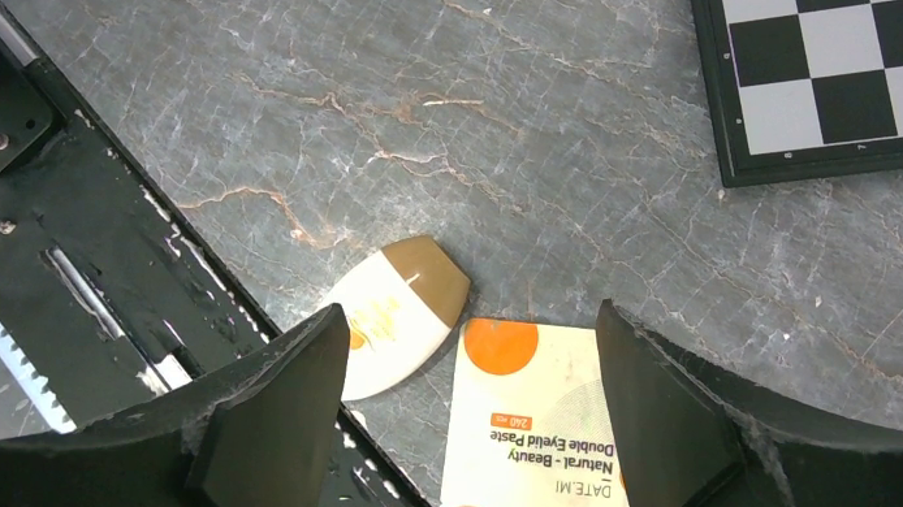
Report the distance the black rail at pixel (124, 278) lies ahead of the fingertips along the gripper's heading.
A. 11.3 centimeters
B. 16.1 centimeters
A
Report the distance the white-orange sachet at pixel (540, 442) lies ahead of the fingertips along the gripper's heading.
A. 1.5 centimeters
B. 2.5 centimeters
B
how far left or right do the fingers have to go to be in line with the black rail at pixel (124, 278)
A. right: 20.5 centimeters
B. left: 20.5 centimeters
B
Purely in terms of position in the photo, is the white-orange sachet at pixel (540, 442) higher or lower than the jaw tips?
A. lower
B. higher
A
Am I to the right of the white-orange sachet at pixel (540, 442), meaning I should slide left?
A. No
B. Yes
A
